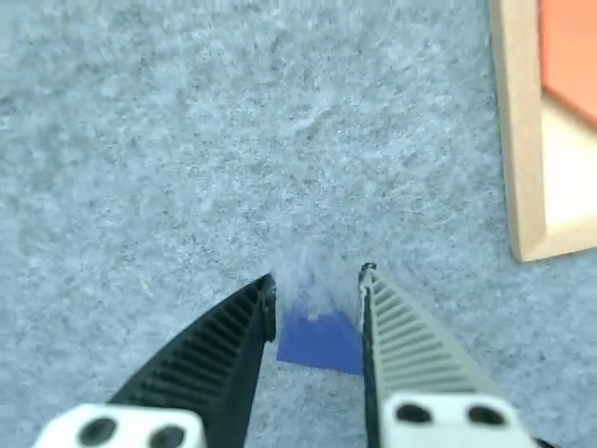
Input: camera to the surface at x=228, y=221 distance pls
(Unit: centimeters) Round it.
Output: The camera sees the surface at x=228, y=221 at a depth of 15 cm.
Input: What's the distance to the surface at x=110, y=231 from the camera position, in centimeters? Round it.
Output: The surface at x=110, y=231 lies at roughly 16 cm from the camera.
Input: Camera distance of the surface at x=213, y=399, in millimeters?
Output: The camera is separated from the surface at x=213, y=399 by 84 mm.
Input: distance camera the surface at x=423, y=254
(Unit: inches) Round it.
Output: The surface at x=423, y=254 appears at a camera distance of 6 in.
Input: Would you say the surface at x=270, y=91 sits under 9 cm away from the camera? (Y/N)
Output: N.
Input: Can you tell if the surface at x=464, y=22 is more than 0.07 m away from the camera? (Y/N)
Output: Y.
